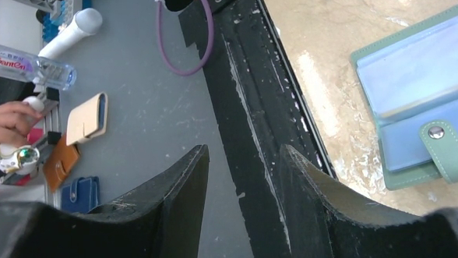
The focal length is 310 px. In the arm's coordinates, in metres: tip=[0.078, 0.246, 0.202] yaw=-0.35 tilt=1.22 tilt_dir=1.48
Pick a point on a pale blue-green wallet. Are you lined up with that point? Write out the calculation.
Pale blue-green wallet: pixel (423, 75)
Where the gripper would land if lowered straight down: (354, 173)
Offset right in the image ~ 0.073 m
Offset up in the image ~ 0.081 m
Image right, in the arm's axes = (cos(yaw), sin(yaw)) = (cos(-0.35), sin(-0.35)) = (0.939, -0.343)
Image up, in the arm's axes = (-sin(yaw), cos(yaw)) = (0.343, 0.939)
Move = offset right * image right + offset up * image up = 0.073 * (0.939, -0.343) + 0.081 * (0.343, 0.939) = (0.096, 0.051) m
Goal = tip + move = (0.078, 0.246) + (0.096, 0.051) = (0.174, 0.297) m
Length of the move = sqrt(0.096**2 + 0.051**2) = 0.109 m
Lined up (within 0.02 m)? 0.109 >= 0.02, so no
